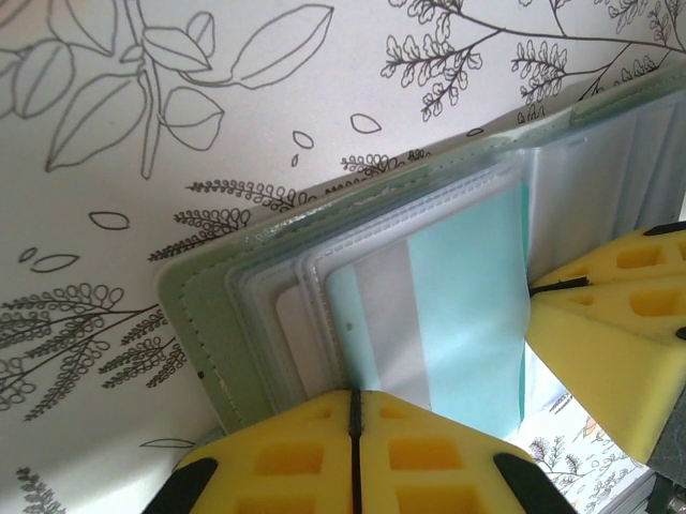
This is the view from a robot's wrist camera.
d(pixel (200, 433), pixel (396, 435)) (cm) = 4.4
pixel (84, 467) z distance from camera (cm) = 7.8
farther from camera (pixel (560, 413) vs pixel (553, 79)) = pixel (560, 413)
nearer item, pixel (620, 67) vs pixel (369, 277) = pixel (369, 277)
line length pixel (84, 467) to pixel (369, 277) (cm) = 6.5
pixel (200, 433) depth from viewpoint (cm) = 8.8
